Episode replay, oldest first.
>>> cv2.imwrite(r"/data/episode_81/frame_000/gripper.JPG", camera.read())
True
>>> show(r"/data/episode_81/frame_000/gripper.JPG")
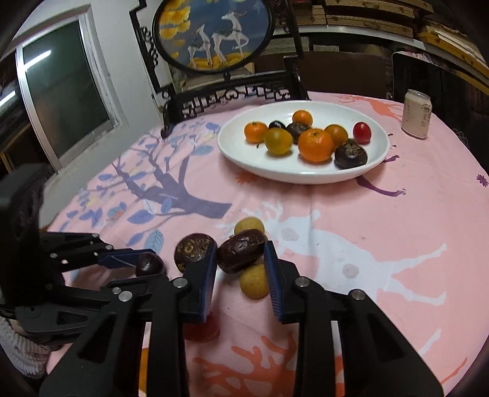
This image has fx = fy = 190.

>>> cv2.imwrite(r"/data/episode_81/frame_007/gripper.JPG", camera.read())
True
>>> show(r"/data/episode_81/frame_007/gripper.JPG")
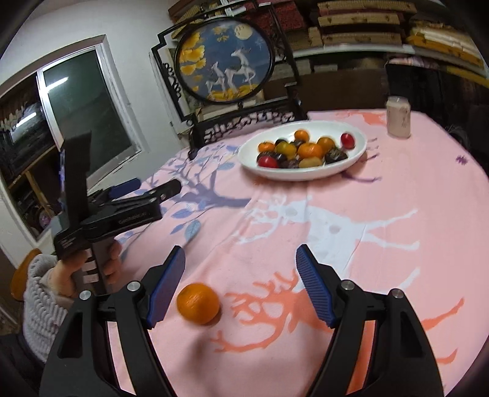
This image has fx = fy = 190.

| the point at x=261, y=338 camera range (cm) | 12.4 |
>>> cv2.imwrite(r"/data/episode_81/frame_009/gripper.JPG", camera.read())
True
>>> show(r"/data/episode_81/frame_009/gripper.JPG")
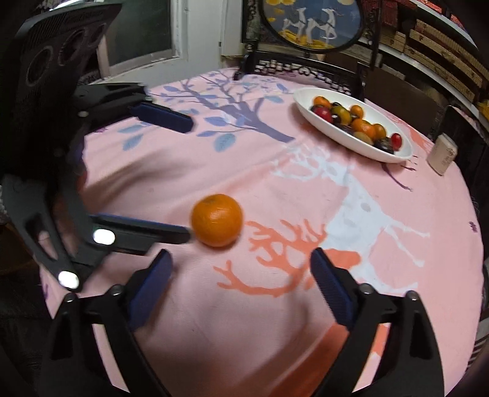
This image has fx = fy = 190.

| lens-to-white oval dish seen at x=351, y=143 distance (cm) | 21.9 |
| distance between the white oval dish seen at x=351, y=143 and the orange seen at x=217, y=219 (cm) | 21.2 |
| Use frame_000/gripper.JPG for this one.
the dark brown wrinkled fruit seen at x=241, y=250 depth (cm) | 12.1 |
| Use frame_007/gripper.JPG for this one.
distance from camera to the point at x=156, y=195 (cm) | 18.0 |
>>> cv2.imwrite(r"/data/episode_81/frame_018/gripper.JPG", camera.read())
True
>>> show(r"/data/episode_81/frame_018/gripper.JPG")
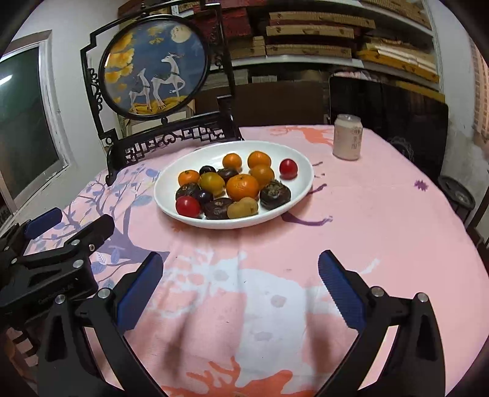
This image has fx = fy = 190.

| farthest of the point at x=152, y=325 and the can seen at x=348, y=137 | can seen at x=348, y=137 |
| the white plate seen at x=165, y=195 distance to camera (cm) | 28.3 |
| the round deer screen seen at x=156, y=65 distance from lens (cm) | 35.4 |
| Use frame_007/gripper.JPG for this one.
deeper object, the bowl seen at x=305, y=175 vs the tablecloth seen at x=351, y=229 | bowl |
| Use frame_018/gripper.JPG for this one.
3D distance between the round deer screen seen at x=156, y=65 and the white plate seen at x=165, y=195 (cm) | 35.8 |
